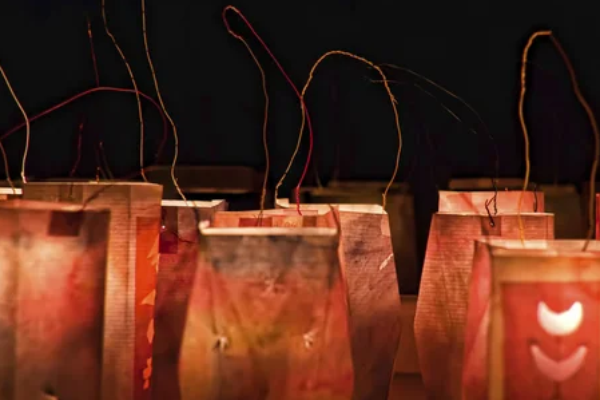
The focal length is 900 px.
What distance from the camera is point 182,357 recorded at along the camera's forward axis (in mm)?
1790

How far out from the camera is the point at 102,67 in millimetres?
4075

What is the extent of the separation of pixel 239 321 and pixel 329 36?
247 centimetres

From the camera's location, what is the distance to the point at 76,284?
1818mm

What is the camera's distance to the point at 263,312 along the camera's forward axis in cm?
173

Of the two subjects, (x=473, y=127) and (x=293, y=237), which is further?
(x=473, y=127)

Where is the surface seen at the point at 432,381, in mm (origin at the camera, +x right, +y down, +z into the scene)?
(338, 464, 2305)

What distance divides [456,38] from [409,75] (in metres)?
0.26

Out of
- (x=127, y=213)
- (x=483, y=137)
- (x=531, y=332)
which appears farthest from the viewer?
(x=483, y=137)

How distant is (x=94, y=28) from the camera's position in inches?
157

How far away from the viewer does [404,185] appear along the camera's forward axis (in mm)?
3584

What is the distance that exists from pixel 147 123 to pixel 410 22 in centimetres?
130

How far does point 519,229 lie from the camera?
2225 mm

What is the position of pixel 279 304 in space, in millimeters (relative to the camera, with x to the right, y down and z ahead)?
(-38, 199, 1728)

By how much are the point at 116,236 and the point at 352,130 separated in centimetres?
202

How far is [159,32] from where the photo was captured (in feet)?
13.2

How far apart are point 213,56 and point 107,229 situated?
7.39 ft

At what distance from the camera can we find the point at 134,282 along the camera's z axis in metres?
2.28

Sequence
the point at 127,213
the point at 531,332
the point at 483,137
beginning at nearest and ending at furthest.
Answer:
1. the point at 531,332
2. the point at 127,213
3. the point at 483,137

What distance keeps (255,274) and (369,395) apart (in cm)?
89

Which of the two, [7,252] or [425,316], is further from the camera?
[425,316]

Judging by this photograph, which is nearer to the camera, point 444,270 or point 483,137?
point 444,270

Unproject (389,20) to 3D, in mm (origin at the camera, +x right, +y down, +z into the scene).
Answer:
(394, -788, 3955)
